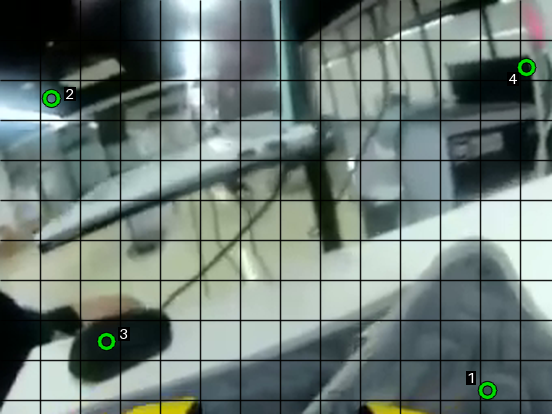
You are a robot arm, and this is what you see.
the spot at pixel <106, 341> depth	23 centimeters.
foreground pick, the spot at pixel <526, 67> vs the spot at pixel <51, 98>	The spot at pixel <526, 67>.
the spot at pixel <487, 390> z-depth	13 centimeters.
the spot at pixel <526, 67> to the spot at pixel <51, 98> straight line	505 centimeters.
